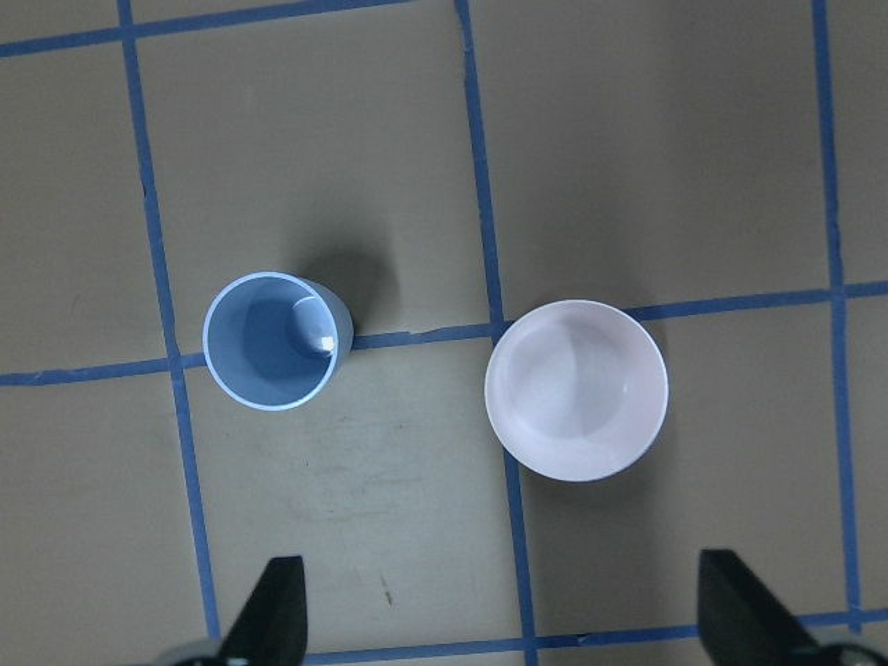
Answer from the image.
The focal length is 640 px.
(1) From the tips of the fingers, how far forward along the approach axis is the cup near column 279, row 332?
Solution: 30.9cm
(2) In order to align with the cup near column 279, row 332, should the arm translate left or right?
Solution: left
